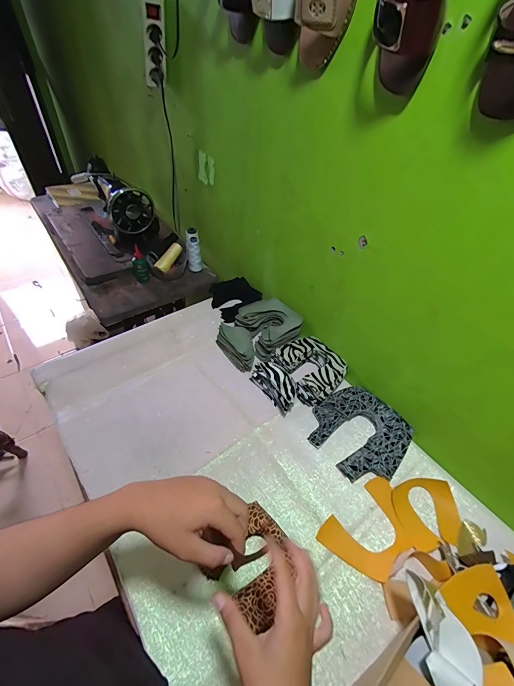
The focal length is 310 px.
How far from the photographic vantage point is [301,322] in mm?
840

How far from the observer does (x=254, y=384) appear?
760mm

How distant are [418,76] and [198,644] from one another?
2.757ft

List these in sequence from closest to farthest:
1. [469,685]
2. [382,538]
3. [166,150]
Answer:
[469,685]
[382,538]
[166,150]

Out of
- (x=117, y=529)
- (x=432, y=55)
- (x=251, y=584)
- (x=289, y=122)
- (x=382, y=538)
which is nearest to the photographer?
(x=117, y=529)

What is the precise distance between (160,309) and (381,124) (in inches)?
28.77

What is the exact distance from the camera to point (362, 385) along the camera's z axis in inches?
30.18

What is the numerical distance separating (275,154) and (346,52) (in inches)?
9.57

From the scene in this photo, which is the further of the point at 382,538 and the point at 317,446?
the point at 317,446

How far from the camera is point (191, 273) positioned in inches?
41.81

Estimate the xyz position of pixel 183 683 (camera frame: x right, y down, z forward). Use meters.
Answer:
(-0.100, 0.462, 0.426)

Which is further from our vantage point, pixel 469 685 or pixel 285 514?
pixel 285 514

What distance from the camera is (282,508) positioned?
583 mm

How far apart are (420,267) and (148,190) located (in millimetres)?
1255

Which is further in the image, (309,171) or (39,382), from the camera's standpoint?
(39,382)

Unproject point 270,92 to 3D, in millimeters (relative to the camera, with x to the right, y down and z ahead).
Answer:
(27, -517, 648)

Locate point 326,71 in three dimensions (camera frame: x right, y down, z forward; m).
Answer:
(0.117, -0.453, 0.524)

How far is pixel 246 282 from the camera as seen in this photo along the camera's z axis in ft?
3.25

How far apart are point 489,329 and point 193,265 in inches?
33.02

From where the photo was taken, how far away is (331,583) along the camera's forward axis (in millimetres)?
513

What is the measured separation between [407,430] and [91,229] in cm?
122.0

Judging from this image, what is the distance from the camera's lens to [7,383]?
5.322 feet

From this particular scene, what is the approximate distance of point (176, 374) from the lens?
0.78 m
